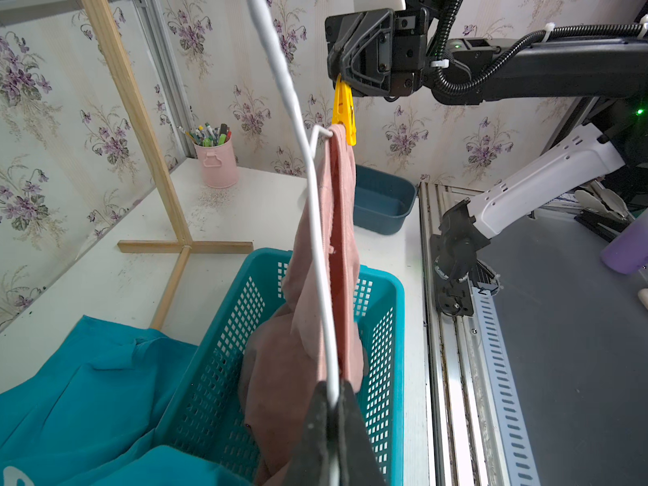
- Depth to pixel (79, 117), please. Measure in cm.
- 58 centimetres, roughly.
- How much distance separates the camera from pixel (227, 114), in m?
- Maybe 0.81 metres.
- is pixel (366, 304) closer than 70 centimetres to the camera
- Yes.
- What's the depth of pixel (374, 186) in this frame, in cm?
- 75 centimetres, roughly.
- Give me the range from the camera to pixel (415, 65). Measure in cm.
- Maybe 27 centimetres.
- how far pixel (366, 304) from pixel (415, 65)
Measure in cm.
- Roughly 34 centimetres in a straight line.
